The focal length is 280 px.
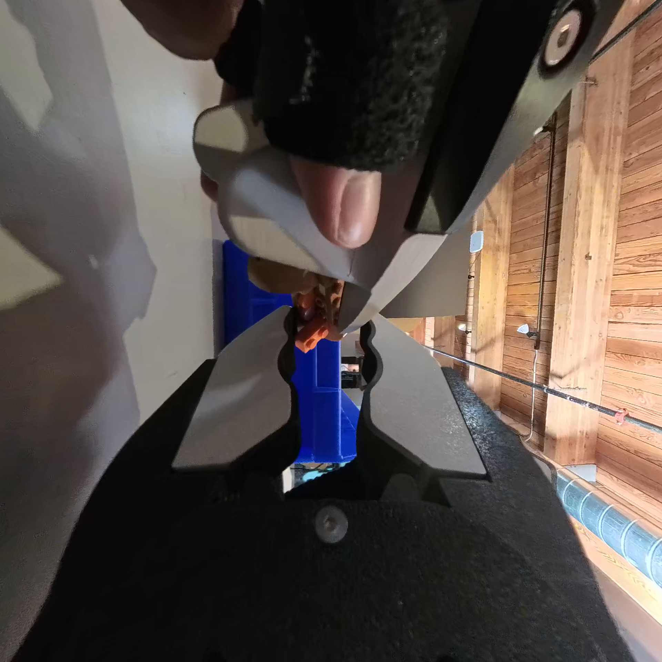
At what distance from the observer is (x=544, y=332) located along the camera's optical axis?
118.79 inches

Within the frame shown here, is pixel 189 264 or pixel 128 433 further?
pixel 189 264

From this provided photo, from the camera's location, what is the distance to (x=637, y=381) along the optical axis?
7.054 feet

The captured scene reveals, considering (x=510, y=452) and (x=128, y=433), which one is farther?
(x=128, y=433)

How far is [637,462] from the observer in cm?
215.9

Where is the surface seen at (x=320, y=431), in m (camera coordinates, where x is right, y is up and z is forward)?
(-0.009, -0.086, 0.237)

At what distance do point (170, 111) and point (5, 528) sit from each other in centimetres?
19.1

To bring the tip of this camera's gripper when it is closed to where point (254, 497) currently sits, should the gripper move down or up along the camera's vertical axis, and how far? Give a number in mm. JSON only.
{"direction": "down", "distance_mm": 42}

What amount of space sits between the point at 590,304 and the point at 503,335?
1.314 metres

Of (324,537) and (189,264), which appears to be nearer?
(324,537)

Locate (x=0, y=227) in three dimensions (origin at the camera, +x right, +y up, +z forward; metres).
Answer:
(-0.082, 0.026, 0.069)

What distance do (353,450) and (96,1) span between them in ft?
0.977

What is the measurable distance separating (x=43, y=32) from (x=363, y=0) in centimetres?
10.9

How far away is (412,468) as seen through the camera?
0.212ft

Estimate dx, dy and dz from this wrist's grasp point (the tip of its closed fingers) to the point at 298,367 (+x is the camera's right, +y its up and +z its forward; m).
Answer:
(-0.027, -0.039, 0.094)

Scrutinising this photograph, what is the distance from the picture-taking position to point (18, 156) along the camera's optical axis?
2.87 inches

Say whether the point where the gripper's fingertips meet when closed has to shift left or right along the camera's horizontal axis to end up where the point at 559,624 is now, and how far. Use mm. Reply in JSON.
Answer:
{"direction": "right", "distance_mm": 33}

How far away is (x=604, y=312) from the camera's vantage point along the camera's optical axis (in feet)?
7.710

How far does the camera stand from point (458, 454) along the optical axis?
0.066 m

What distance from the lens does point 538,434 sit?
308.9 centimetres

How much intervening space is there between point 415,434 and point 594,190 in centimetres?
324.8

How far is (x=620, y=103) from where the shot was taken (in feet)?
7.214

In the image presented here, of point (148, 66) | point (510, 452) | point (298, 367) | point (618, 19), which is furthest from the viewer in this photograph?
point (618, 19)

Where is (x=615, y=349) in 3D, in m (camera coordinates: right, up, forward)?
(2.358, -0.156, 2.299)

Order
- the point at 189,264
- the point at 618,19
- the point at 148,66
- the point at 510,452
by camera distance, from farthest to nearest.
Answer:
the point at 618,19, the point at 189,264, the point at 148,66, the point at 510,452

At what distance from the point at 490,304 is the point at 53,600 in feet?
13.520

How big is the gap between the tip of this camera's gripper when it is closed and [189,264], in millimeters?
101
